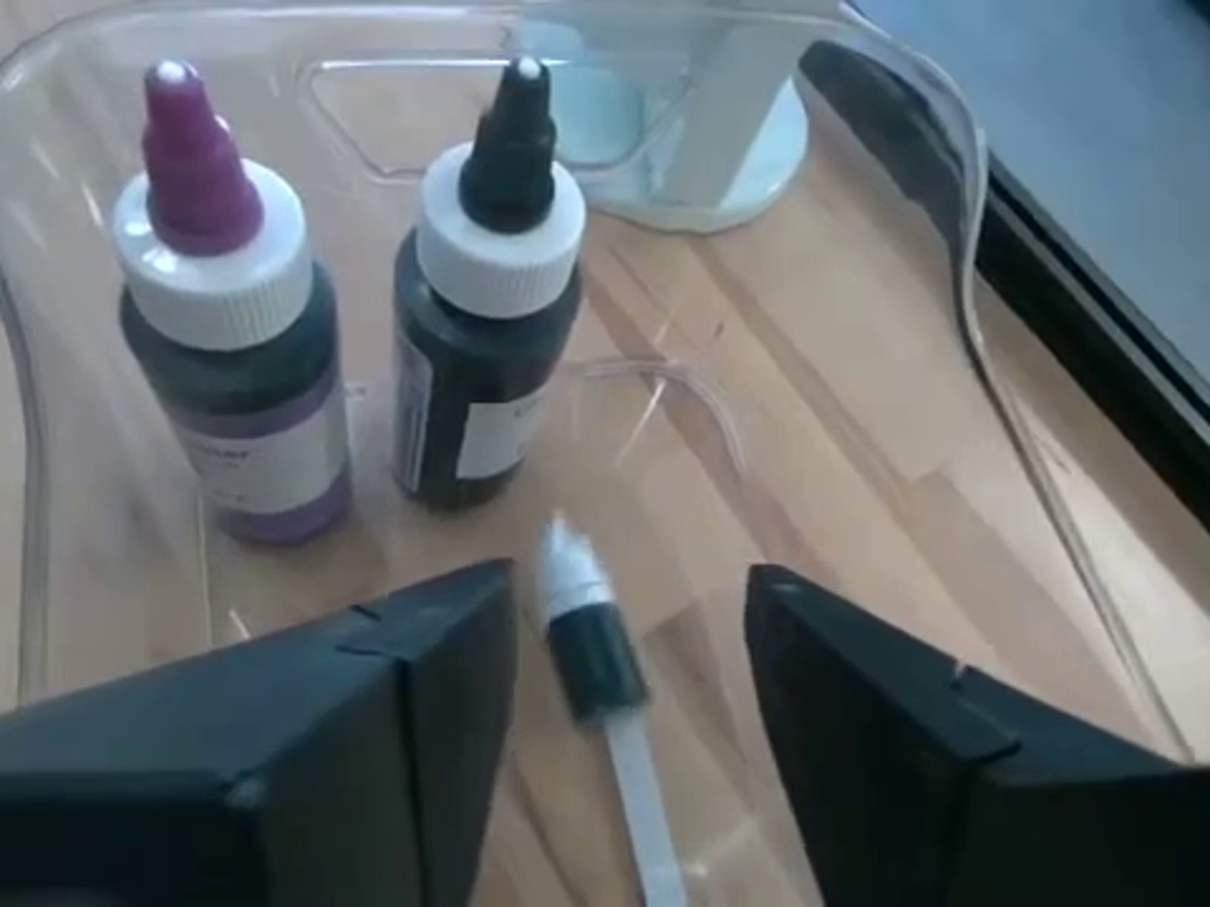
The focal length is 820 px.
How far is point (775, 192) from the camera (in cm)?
27.0
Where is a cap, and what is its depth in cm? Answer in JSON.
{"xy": [502, 217], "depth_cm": 13.0}
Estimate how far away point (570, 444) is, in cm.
23.2
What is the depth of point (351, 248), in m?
0.247
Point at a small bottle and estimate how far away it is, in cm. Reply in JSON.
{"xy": [228, 311], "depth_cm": 12.0}
